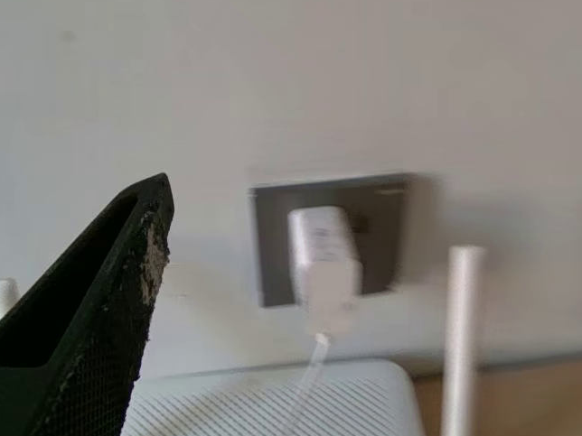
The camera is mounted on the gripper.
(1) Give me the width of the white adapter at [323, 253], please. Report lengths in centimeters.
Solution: Close to 3.5 centimeters.
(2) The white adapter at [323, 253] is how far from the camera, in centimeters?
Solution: It's about 29.9 centimeters away.
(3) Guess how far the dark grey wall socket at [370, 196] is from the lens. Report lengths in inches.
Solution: It's roughly 12.9 inches from the lens.
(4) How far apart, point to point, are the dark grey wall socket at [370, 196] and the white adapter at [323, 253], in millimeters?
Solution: About 49 millimeters, straight-line.
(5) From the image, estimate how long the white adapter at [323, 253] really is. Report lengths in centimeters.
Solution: close to 6.7 centimeters
